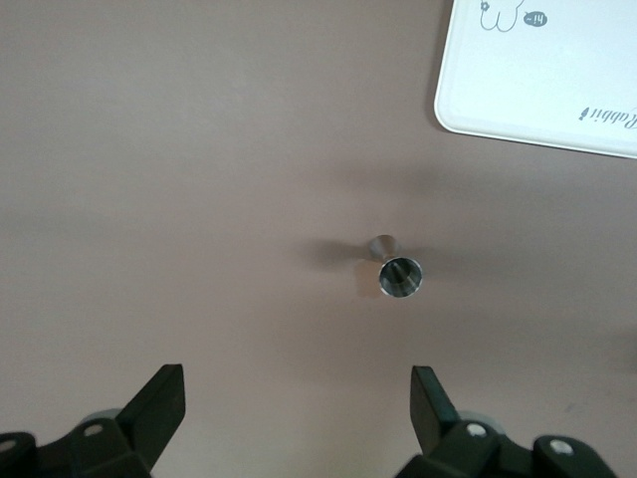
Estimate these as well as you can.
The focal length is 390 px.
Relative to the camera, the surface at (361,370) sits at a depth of 577mm.
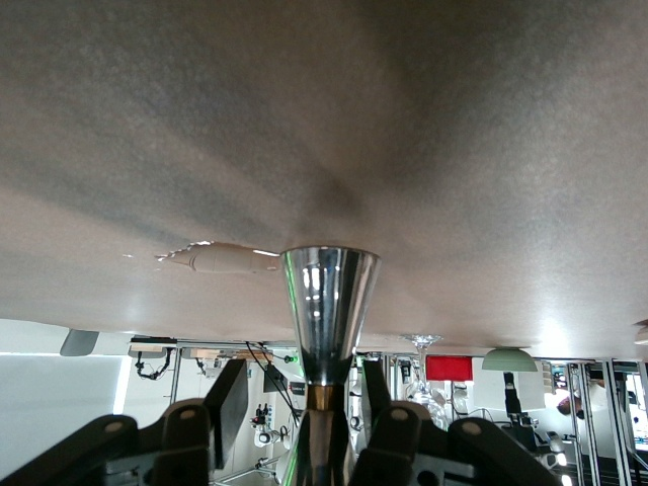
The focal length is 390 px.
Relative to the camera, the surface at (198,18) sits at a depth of 47mm.
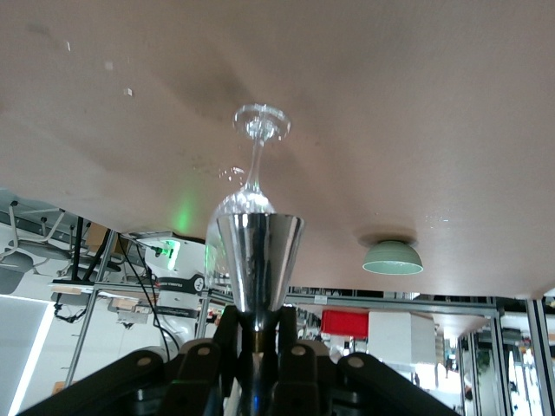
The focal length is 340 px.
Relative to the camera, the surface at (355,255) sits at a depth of 931mm.
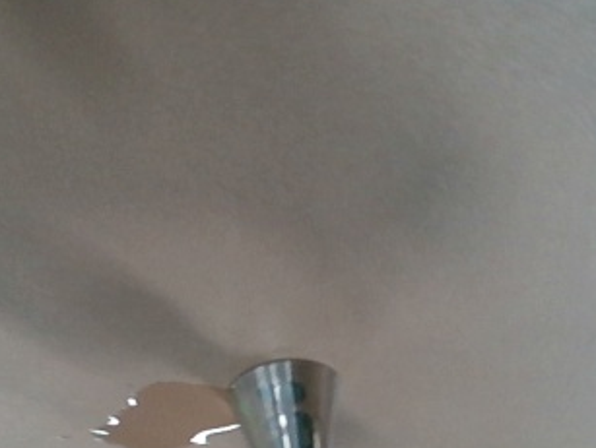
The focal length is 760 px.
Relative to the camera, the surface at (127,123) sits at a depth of 173mm.
